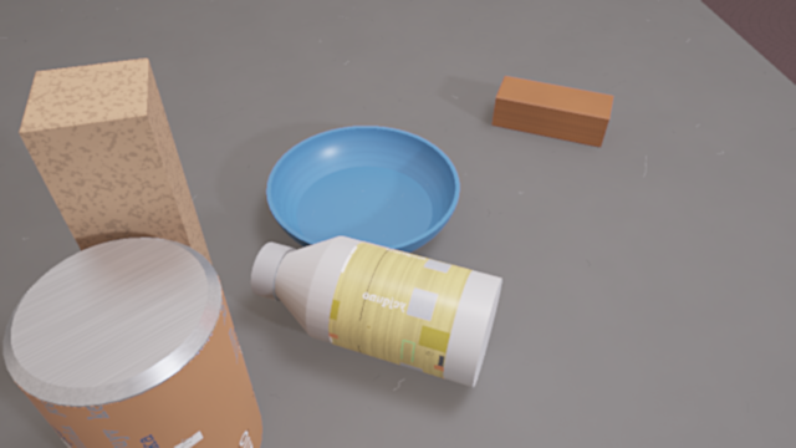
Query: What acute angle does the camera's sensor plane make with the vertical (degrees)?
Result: 45 degrees.
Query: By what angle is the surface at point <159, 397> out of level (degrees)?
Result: 90 degrees.
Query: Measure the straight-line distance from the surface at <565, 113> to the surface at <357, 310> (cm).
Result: 24.7 centimeters.
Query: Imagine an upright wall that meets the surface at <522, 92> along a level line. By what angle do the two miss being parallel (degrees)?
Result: 90 degrees.
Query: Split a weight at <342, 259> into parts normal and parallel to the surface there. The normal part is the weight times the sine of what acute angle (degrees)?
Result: 87 degrees.
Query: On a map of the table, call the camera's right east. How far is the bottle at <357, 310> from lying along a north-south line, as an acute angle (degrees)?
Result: 71 degrees.
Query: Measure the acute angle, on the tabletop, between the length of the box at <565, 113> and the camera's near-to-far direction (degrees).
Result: 71 degrees.
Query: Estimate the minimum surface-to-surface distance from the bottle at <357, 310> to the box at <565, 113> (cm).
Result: 18.6 centimeters.
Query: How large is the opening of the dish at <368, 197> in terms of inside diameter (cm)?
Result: 11.9 centimeters.
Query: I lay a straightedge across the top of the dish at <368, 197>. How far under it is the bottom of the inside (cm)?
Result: 2.4 centimeters.
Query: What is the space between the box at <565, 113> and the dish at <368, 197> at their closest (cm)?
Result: 7.7 centimeters.
